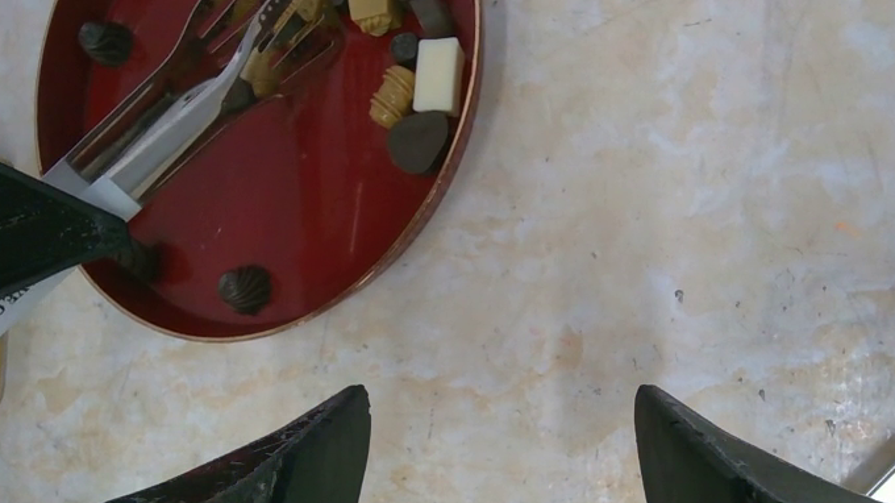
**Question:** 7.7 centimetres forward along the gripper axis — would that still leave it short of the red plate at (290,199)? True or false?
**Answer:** true

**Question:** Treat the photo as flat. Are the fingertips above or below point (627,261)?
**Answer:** below

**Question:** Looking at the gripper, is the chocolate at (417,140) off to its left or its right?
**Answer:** left

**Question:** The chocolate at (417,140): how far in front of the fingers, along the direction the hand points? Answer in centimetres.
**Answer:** 16.9 centimetres

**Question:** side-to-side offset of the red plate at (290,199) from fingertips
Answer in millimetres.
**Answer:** 126 millimetres left

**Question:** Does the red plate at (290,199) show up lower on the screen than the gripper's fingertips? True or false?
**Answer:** false

